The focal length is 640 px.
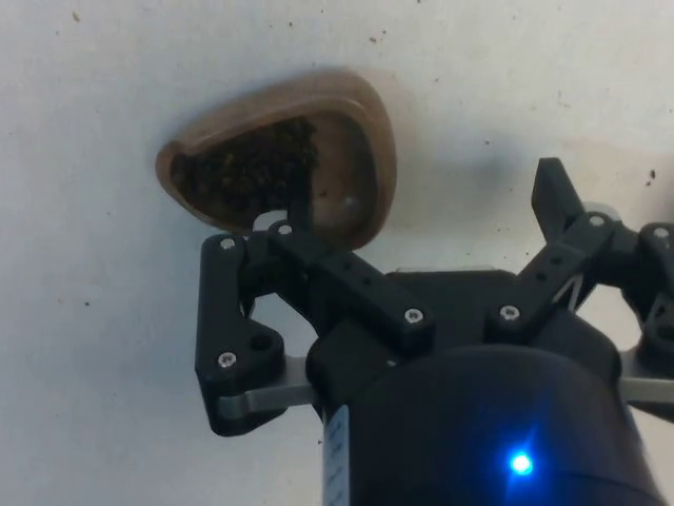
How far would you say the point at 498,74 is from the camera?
0.787 ft

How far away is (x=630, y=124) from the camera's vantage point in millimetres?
249

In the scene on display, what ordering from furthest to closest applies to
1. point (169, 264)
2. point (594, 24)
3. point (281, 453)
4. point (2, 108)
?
point (281, 453)
point (169, 264)
point (2, 108)
point (594, 24)

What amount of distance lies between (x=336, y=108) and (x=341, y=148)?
19 mm

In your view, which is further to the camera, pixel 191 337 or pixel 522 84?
pixel 191 337

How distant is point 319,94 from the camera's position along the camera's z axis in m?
0.232

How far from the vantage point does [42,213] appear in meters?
0.298

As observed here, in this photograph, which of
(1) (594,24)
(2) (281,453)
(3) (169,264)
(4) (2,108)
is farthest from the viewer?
(2) (281,453)

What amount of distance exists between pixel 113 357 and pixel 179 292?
0.227 feet

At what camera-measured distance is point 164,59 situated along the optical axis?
0.245 metres

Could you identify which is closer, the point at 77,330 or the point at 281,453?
the point at 77,330

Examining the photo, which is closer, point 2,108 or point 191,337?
point 2,108

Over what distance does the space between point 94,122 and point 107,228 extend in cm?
5.5

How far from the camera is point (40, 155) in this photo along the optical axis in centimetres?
27.8

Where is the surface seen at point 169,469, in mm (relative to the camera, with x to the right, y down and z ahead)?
(-113, 136, 428)

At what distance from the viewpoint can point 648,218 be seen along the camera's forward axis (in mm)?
278

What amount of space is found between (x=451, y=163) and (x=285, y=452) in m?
0.229

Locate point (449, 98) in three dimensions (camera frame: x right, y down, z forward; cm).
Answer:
(4.2, -6.4, 24.7)

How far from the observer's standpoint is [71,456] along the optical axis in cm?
42.6

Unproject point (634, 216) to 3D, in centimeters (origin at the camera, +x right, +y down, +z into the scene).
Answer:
(12.7, -2.0, 27.7)

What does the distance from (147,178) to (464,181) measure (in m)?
0.137

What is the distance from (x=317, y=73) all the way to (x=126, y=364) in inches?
8.19

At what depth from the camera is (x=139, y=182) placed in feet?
0.929
